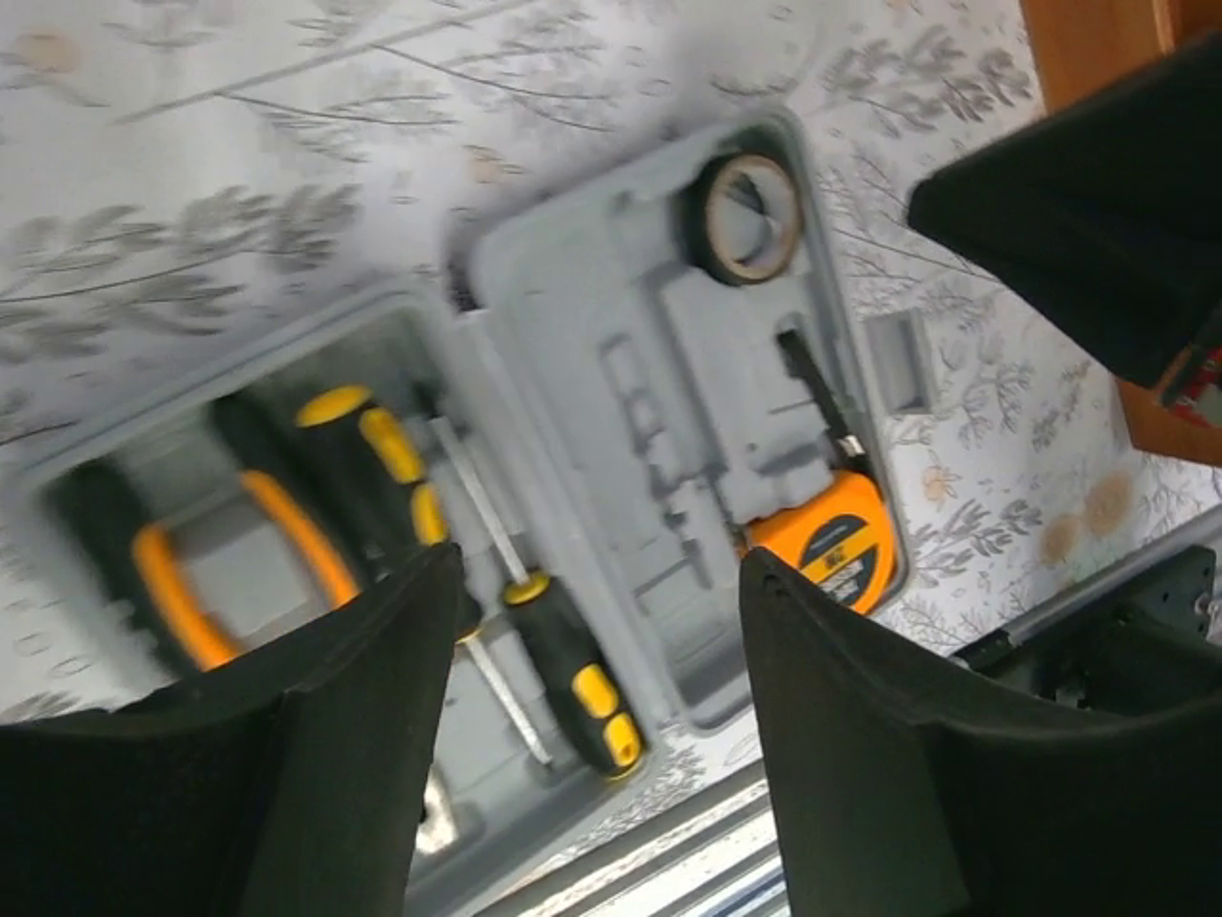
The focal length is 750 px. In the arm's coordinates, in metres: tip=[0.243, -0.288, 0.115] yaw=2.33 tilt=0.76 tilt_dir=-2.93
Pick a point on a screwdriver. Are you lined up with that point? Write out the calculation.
Screwdriver: at (587, 702)
Spot straight below the gripper: (474, 467)
Gap right in the image: about 0.032 m
Gap up in the image: about -0.083 m
Image right, in the arm's axes = (cos(yaw), sin(yaw)) = (cos(2.33), sin(2.33)) = (-0.688, 0.725)
Image up, in the arm's axes = (-sin(yaw), cos(yaw)) = (-0.725, -0.688)
Move = gap right * image right + gap up * image up = 0.032 * (-0.688, 0.725) + (-0.083) * (-0.725, -0.688) = (0.038, 0.080) m
Target = tip + move = (0.243, -0.288) + (0.038, 0.080) = (0.281, -0.208) m
Length of the move = sqrt(0.038^2 + 0.080^2) = 0.089 m
Lined up (within 0.02 m)? 0.089 >= 0.02, so no
